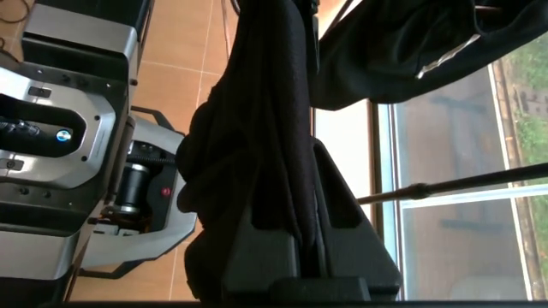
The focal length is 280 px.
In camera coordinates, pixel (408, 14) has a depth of 0.47 m.
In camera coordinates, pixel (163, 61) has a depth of 1.30 m.
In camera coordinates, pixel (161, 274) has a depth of 1.10 m.
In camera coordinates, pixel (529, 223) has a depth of 0.88 m.
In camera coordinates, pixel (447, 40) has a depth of 0.52 m.
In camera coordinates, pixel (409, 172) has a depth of 1.41 m.
